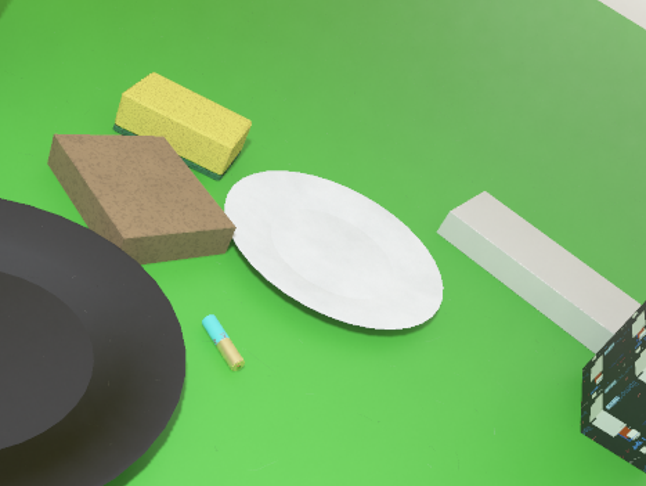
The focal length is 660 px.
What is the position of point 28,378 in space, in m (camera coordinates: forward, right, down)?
(0.373, -0.164, 0.076)

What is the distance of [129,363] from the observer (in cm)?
40.0

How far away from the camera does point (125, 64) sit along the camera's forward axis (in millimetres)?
729

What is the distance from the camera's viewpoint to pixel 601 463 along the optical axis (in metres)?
0.529

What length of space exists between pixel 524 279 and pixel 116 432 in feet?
1.531

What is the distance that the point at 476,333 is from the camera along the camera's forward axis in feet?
1.981

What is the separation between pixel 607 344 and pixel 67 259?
475mm

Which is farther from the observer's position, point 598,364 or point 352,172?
point 352,172

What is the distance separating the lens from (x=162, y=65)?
0.765 meters

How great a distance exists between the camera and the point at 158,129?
60.6 cm

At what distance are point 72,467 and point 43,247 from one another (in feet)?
0.555

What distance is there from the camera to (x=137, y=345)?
41.1 centimetres

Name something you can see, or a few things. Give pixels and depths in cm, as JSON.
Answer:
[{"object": "plate", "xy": [334, 249], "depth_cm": 60.6}, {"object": "box", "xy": [140, 195], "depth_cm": 50.4}, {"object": "battery", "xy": [223, 342], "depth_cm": 44.8}]

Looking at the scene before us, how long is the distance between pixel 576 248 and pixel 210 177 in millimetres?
509

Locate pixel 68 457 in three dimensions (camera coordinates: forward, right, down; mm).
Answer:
(336, -129, 109)

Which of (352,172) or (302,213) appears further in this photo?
(352,172)

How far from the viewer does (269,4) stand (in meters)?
1.118
